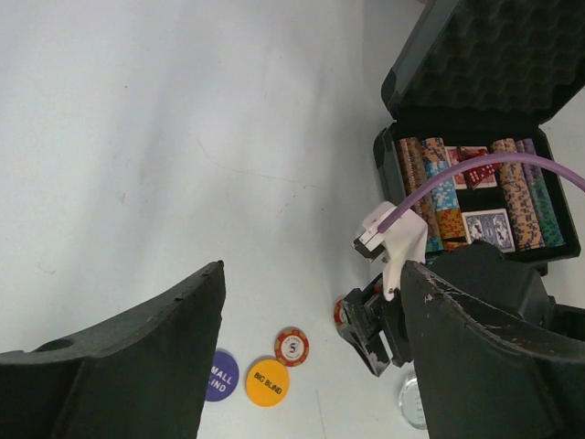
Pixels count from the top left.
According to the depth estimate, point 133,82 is 44.6 cm from the camera.
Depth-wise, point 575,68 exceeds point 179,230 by 11.1 cm.
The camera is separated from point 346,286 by 47.9 cm.
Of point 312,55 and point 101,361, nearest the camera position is point 101,361.
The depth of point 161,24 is 47.4 cm.
